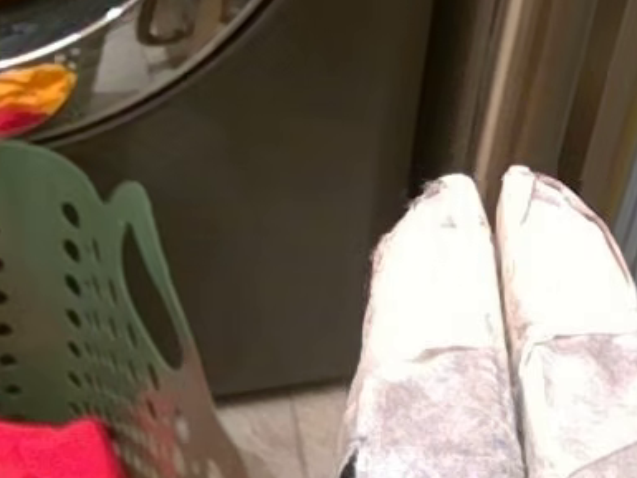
Need depth of the spot at (249, 262) from the camera. Answer in mm. Just the number.
848
What's the camera depth reading for the spot at (237, 414)? Answer in mm. Just the number.
944
Please tell me the depth of the spot at (386, 23) as seen from the camera. Answer in mm. Just the number.
739
Estimate the distance from the camera to the spot at (318, 85). Answer in mm. Just the number.
754
Estimate depth: the spot at (0, 156). Answer in mm. Just the number.
713
What's the camera's distance to the spot at (308, 4)? Answer in mm. Just the number.
710
Checking: how far is the spot at (63, 258) from my camera right now? Answer in mm. Just the number.
745
